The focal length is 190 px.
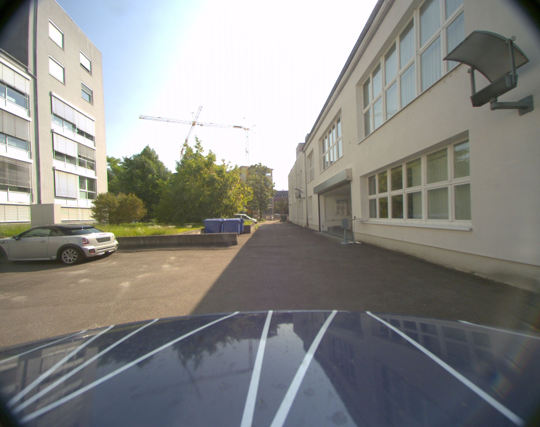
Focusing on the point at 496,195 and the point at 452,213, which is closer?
the point at 496,195

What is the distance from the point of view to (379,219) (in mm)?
7890

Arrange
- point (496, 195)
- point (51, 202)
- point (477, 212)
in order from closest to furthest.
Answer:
point (496, 195)
point (477, 212)
point (51, 202)

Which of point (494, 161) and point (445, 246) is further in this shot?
point (445, 246)

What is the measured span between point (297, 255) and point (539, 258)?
5519 mm

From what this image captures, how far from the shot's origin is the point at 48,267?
677cm

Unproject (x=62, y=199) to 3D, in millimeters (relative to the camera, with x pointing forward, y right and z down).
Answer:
(16288, -17892, -1432)

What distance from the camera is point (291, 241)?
1158 centimetres

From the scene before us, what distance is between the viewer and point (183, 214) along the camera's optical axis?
1715 centimetres

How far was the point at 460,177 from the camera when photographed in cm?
483

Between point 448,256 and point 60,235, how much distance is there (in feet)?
38.5

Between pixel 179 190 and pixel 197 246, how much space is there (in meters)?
10.5

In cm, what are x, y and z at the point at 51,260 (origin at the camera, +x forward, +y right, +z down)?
(639, -742, 151)

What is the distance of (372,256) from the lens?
785 cm

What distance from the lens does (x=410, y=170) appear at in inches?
255

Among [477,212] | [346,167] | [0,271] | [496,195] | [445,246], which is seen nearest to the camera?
[496,195]

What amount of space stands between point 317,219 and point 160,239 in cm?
1196

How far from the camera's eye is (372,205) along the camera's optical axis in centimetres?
882

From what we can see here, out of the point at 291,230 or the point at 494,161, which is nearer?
the point at 494,161

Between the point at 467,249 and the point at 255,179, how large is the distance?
48686mm

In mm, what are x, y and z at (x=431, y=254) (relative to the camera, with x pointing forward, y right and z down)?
(5076, 4309, 1038)

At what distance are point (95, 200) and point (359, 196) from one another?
82.3 ft

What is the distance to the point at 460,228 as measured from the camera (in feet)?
14.9
